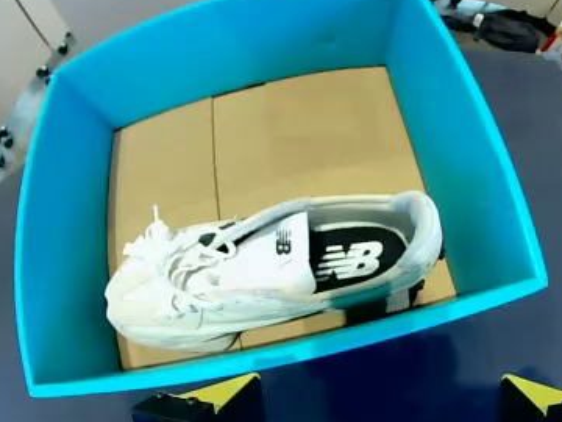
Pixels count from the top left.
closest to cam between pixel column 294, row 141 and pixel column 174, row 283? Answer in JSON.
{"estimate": "pixel column 174, row 283"}
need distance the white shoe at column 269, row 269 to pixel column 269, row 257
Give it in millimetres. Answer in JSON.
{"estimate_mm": 8}
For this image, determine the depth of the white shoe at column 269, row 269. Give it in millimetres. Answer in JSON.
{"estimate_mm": 201}
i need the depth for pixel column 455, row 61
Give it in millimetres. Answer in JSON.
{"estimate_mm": 203}
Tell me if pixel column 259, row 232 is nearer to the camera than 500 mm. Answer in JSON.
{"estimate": true}
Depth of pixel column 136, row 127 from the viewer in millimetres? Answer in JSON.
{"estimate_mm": 386}
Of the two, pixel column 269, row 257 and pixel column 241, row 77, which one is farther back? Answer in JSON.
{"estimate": "pixel column 241, row 77"}
